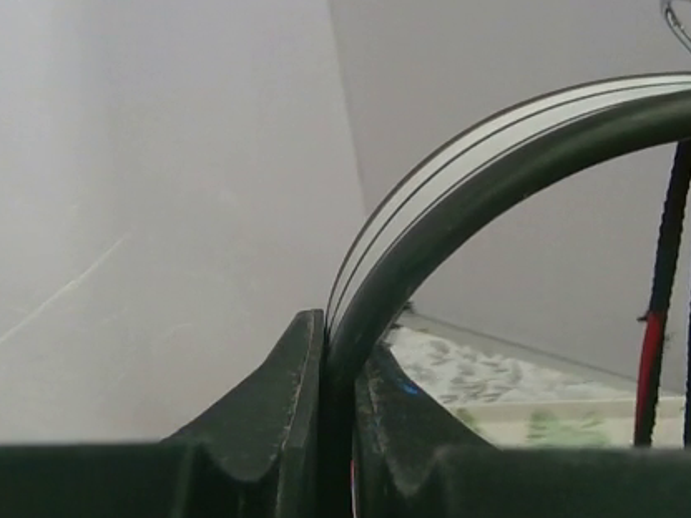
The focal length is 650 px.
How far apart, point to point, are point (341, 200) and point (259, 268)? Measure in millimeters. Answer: 130 millimeters.
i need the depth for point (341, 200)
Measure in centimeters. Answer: 61.6 centimeters.
